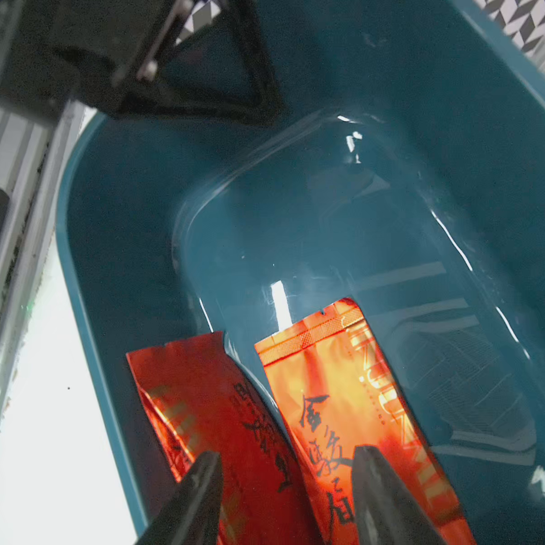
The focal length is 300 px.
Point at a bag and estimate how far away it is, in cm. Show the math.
Pixel: (341, 403)
Edge pixels: (302, 473), (412, 419)
Apparent size = sqrt((412 - 302)^2 + (473 - 419)^2) = 123 px
Real size ≈ 5.2 cm
Distance from the camera = focal length * real size / apparent size = 300 * 5.2 / 123 = 12.7 cm
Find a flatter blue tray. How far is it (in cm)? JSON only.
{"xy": [428, 191], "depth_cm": 17.8}
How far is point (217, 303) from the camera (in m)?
0.194
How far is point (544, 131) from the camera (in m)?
0.106
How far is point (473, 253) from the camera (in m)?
0.168
